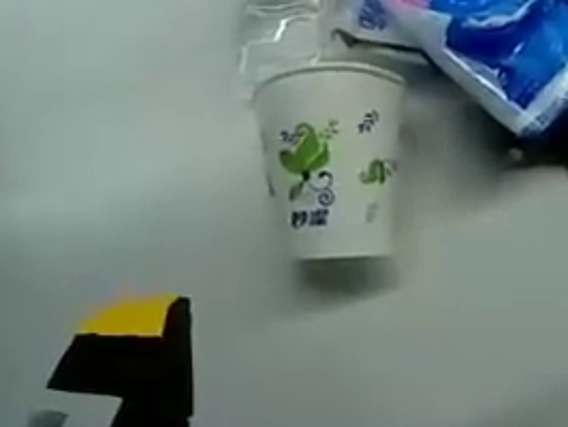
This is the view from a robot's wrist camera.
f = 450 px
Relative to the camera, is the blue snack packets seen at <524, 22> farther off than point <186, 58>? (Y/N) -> N.
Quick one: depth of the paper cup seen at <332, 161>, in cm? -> 18 cm.
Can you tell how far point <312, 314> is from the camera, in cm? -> 23 cm.
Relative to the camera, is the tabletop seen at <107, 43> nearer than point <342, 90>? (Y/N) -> N.
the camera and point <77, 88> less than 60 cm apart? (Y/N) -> Y.
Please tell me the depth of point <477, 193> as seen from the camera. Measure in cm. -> 22 cm.
